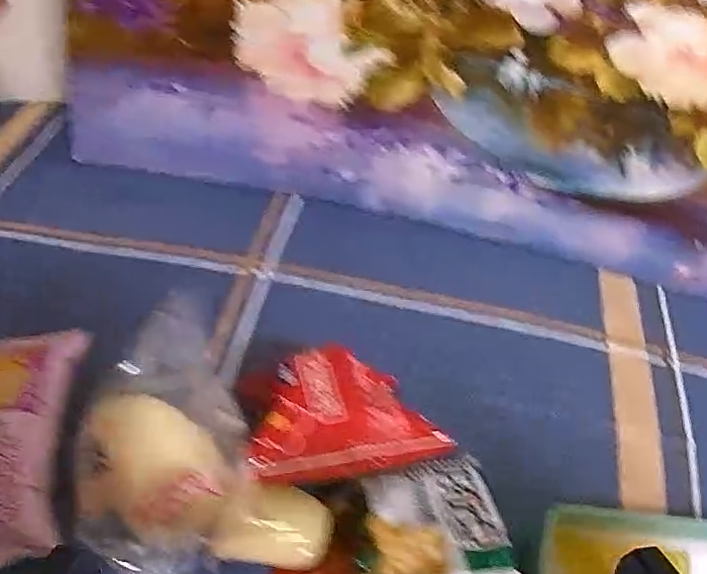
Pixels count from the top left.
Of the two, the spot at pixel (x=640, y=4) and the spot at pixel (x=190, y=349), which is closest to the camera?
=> The spot at pixel (x=190, y=349)
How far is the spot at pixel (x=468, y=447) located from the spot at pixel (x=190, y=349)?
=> 13.4 centimetres
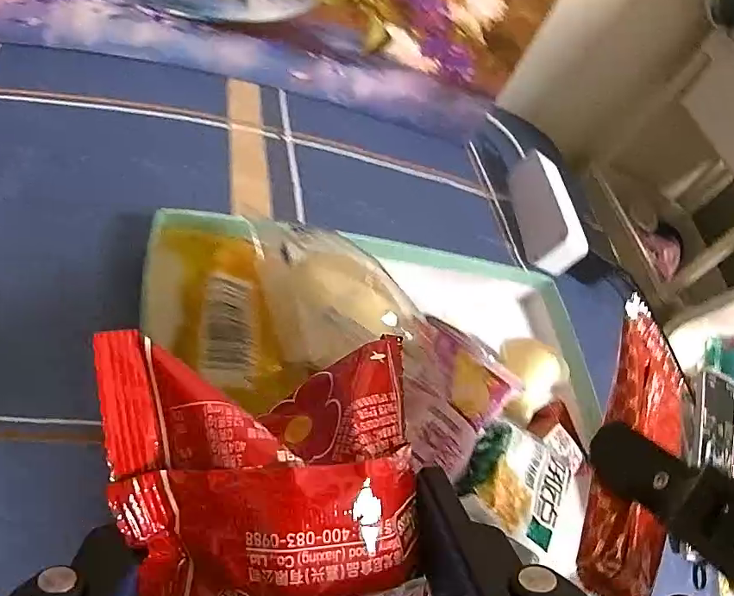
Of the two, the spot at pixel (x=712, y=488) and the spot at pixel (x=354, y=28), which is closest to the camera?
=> The spot at pixel (x=712, y=488)
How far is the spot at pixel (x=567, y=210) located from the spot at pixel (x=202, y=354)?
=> 34.7 centimetres
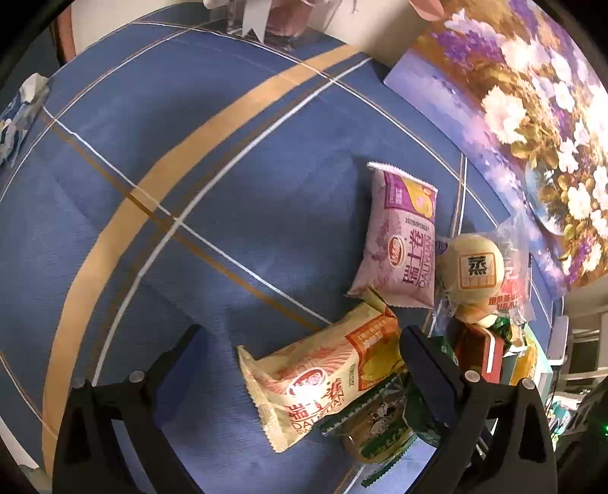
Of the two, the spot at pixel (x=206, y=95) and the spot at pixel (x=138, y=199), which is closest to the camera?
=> The spot at pixel (x=138, y=199)
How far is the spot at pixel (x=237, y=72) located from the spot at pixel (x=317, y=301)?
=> 22.6 centimetres
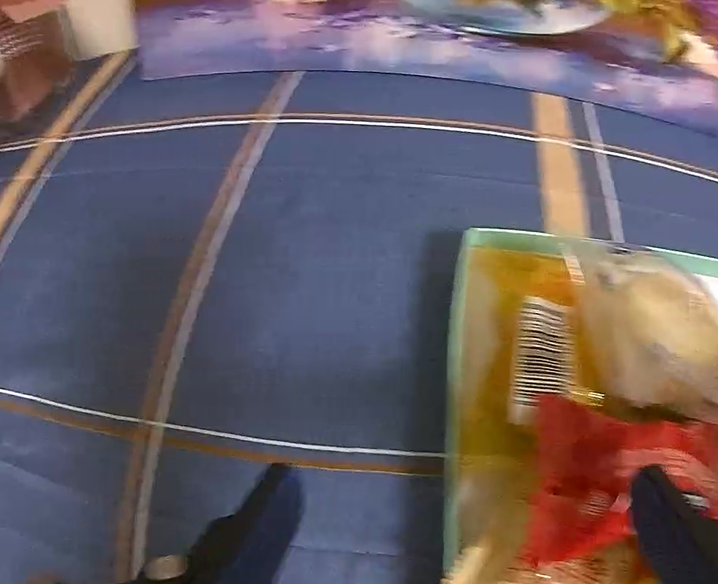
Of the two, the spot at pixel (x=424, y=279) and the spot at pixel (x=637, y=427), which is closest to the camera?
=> The spot at pixel (x=637, y=427)
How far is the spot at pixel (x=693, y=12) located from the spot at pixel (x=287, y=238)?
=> 33.6 centimetres
